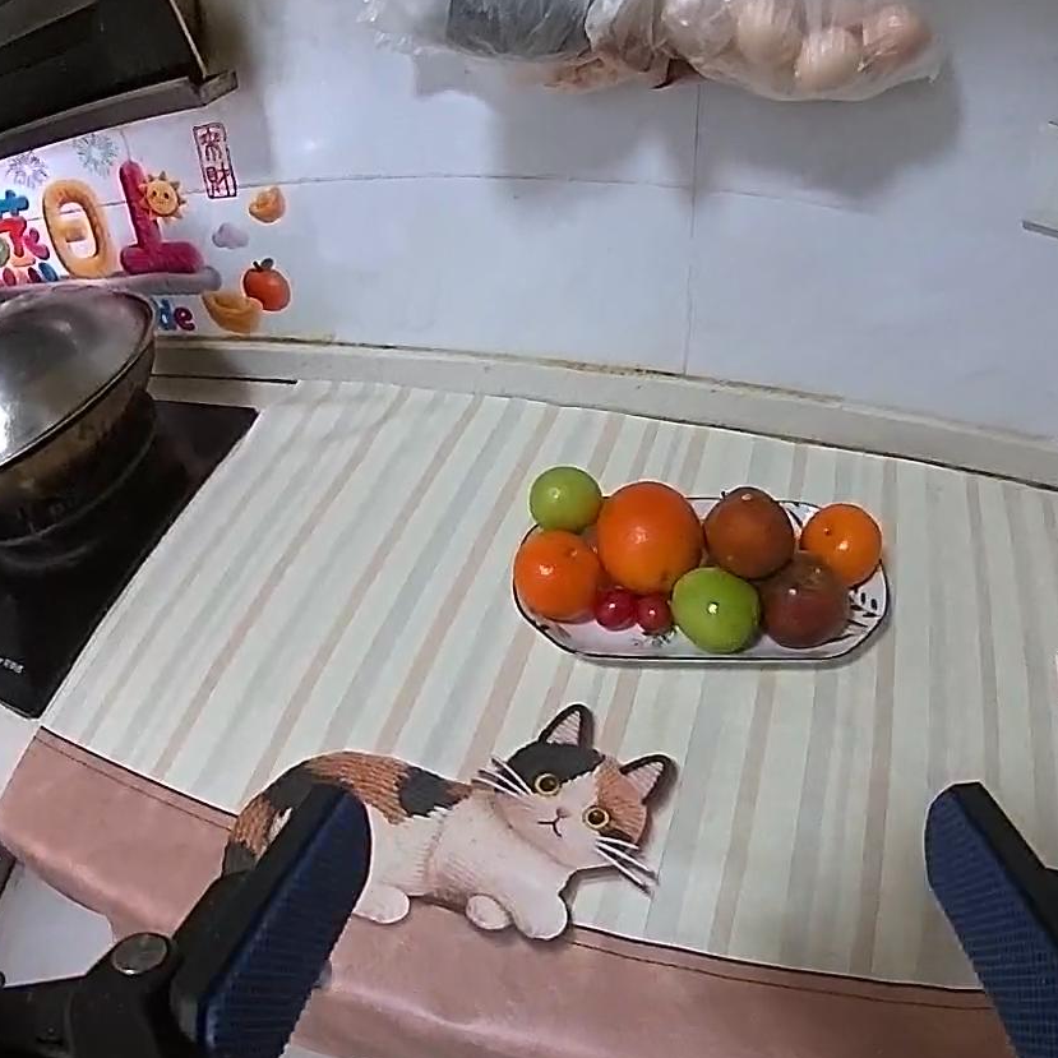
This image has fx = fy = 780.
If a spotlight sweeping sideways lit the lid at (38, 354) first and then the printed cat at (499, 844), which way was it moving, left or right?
right
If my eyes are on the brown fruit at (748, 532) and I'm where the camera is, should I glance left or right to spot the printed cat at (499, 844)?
left
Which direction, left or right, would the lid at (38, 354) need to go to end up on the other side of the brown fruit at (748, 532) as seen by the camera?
right
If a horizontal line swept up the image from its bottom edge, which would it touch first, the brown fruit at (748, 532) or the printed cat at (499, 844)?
the printed cat
